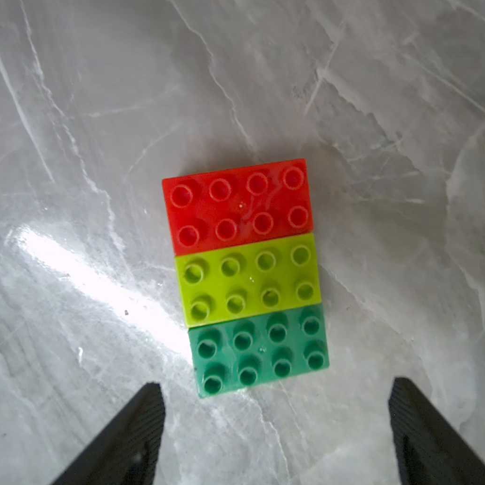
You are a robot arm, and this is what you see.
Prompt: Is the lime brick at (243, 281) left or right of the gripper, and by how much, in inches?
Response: 0.5 in to the left

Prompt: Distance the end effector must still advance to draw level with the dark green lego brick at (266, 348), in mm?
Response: 47 mm

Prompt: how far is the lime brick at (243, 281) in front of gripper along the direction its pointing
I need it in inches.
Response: 2.2 in

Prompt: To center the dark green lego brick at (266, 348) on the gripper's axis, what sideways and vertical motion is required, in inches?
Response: 0.1 in to the left and 1.2 in down

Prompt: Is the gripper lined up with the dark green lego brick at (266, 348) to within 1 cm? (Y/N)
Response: N

